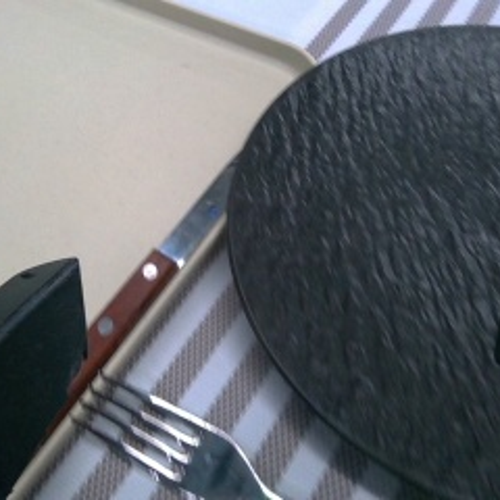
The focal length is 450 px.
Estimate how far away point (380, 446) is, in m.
0.138
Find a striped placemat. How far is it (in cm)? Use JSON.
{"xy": [201, 365], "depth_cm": 17.6}
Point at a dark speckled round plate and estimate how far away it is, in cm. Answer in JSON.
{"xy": [469, 151], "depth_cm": 19.7}
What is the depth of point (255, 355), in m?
0.177
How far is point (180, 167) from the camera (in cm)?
22.2
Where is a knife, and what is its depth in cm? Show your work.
Pixel: (113, 323)
Edge pixels: (126, 281), (152, 302)
Apparent span = sqrt((152 - 126)**2 + (302 - 281)**2) = 33 px
Physical span ~ 1.4 cm
Distance from the camera = focal length * physical span / apparent span = 450 * 1.4 / 33 = 19.1 cm
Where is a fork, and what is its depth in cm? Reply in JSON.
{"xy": [188, 453], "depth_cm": 16.0}
